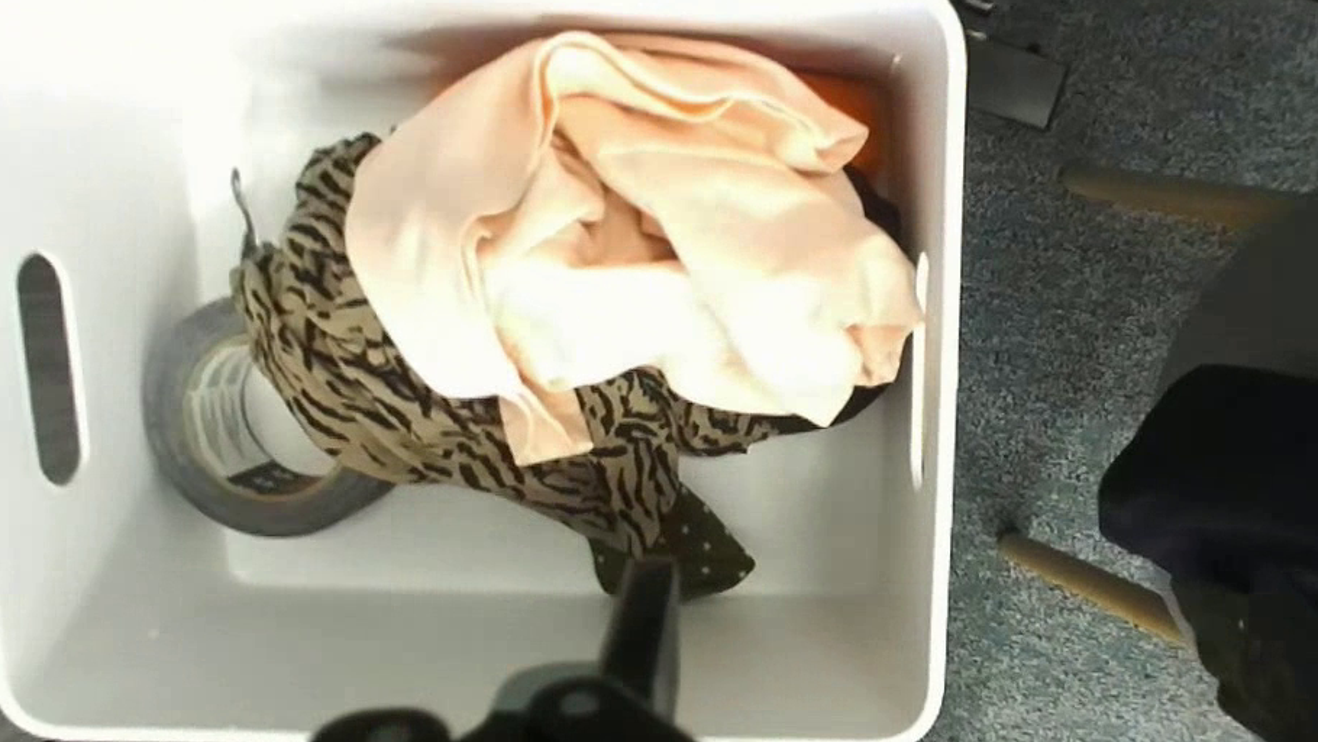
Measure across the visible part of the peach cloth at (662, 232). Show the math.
True size ~ 19.7 cm
Opposite edges: (355, 273), (859, 207)
Size in pixels = sqrt((859 - 355)**2 + (273 - 207)**2) = 508 px
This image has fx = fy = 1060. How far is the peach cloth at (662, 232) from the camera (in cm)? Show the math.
Distance from the camera = focal length * true size / size in pixels = 1060 * 19.7 / 508 = 41.1 cm
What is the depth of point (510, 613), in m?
0.562
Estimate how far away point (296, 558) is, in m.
0.574
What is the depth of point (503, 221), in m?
0.390
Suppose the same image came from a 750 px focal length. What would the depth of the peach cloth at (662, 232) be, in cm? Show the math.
Distance from the camera = focal length * true size / size in pixels = 750 * 19.7 / 508 = 29.1 cm
